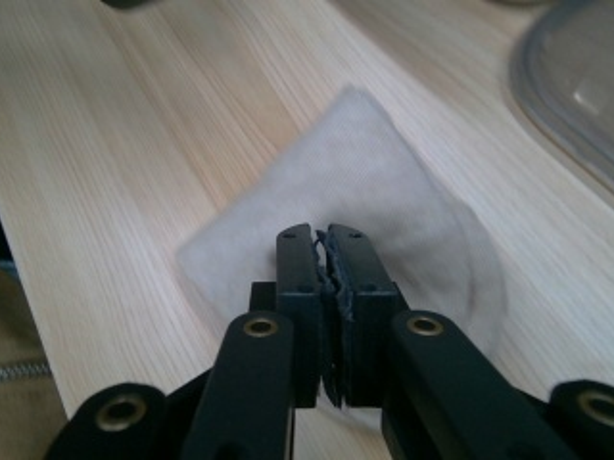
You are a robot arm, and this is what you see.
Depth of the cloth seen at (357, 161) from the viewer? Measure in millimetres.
approx. 160 millimetres
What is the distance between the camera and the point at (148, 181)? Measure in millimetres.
approx. 170 millimetres
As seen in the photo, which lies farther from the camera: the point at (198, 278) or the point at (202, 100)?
the point at (202, 100)
